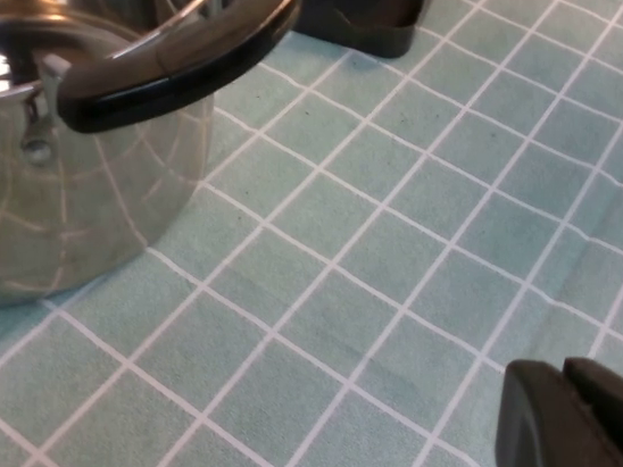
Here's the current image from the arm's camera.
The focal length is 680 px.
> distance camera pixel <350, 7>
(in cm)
47.0 cm.
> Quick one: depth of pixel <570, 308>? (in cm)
It's roughly 34.6 cm from the lens.
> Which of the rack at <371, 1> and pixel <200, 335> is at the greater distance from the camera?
The rack at <371, 1>, by depth.
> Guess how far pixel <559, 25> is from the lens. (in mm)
Somewhere near 495 mm.
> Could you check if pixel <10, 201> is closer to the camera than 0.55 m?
yes
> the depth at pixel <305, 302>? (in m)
Around 0.331 m.
